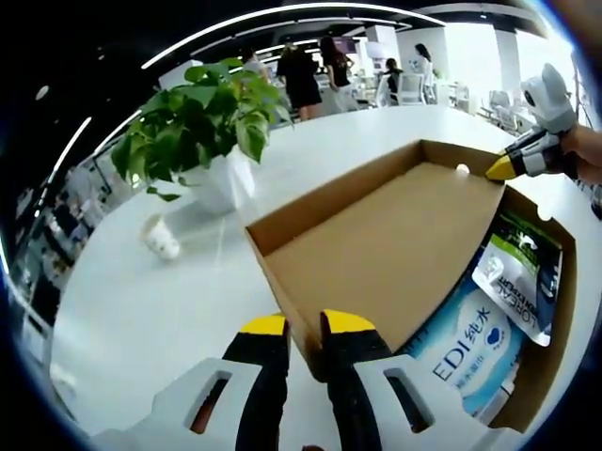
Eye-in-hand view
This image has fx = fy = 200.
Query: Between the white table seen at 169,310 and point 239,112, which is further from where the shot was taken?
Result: Point 239,112
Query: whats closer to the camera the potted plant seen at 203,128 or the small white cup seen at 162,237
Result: The potted plant
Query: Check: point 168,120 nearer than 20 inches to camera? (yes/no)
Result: Yes
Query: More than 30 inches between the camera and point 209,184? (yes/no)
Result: No
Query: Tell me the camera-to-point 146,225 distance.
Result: Roughly 12 inches
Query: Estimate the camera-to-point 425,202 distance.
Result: Roughly 8 inches
